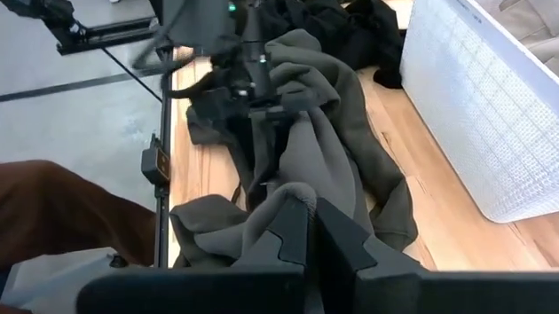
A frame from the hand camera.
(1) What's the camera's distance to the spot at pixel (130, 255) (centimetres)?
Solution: 100 cm
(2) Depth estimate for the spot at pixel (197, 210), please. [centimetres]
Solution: 40 cm
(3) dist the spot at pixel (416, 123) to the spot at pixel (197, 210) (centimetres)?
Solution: 41 cm
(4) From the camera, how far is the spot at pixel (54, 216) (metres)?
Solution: 0.75 m
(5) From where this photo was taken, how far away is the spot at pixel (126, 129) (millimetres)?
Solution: 1585 mm
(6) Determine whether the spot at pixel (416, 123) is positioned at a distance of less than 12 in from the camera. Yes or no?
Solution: no
